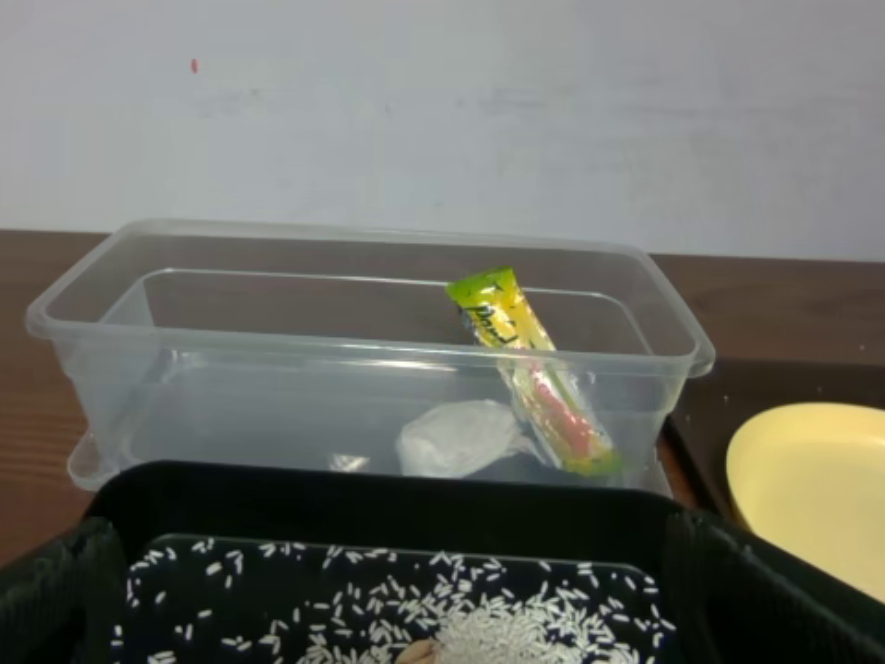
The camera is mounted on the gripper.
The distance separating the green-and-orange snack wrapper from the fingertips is 25.9 cm.
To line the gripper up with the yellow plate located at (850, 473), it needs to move 26.1 cm to the right.
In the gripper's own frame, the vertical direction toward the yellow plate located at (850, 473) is down.
